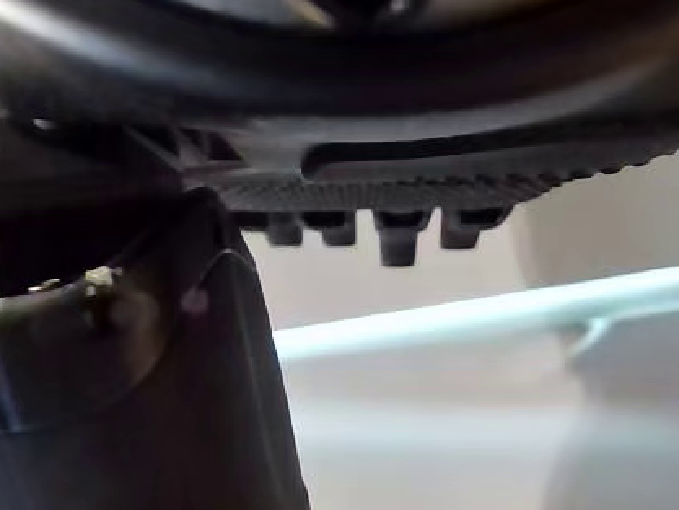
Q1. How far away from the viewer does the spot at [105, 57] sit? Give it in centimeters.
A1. ~6.5 centimeters

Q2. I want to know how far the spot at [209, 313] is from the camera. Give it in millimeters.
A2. ~59 millimeters

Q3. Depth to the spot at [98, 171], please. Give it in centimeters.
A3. ~6.5 centimeters

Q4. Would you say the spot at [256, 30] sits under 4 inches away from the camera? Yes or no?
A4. yes

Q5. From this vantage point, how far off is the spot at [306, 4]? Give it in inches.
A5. ~2.6 inches

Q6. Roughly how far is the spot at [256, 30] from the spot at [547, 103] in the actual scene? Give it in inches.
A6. ~1.6 inches

